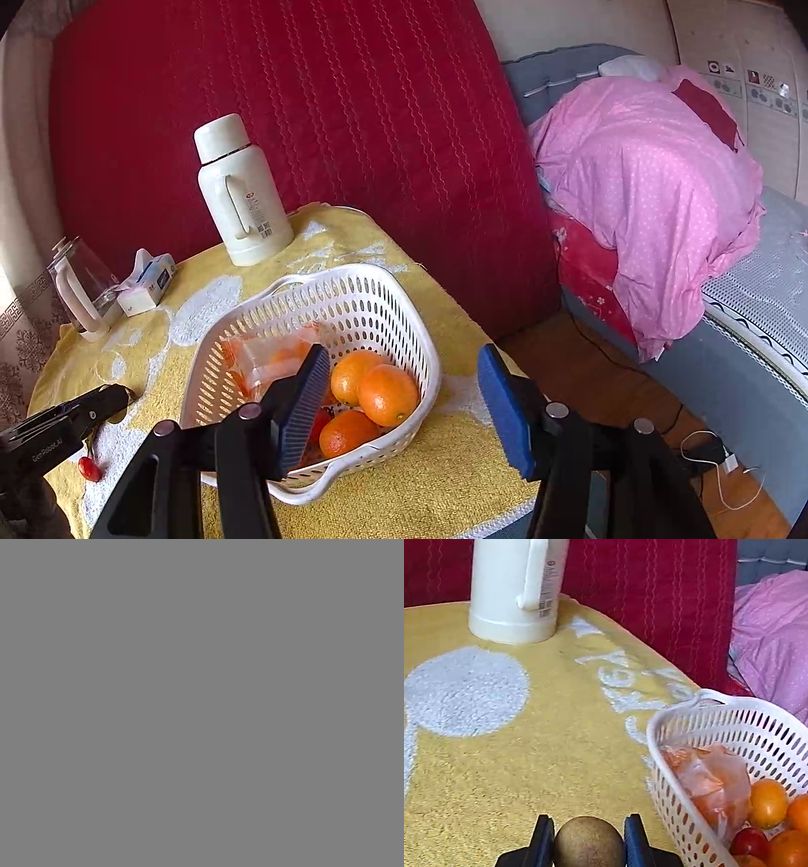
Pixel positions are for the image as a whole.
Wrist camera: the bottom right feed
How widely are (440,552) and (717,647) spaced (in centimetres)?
94.1

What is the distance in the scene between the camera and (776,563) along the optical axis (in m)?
1.45

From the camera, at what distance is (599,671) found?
1.308 feet

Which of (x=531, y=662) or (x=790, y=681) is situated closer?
(x=531, y=662)

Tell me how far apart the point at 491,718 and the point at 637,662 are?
0.21 metres

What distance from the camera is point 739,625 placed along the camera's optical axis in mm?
1305

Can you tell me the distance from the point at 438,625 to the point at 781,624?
48.23 inches

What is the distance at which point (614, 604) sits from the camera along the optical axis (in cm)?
92.8

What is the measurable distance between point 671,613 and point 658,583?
0.10 meters

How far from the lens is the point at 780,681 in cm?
109.2

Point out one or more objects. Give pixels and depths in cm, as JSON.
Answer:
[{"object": "white thermos", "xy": [520, 553], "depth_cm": 35.3}, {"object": "round brown fruit", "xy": [590, 855], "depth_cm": 10.6}, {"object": "red fruit", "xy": [749, 843], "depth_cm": 20.3}, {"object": "white basket", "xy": [724, 714], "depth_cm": 26.3}]

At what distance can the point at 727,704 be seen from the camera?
0.26m

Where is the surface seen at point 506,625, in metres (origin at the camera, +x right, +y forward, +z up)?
(-0.124, 0.403, 0.100)

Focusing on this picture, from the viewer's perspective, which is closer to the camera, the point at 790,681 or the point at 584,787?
the point at 584,787

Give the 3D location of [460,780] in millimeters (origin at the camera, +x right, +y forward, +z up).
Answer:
(-107, 226, -56)

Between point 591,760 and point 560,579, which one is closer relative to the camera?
point 591,760

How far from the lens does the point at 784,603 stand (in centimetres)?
125.5

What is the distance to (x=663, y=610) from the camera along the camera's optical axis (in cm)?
100.5
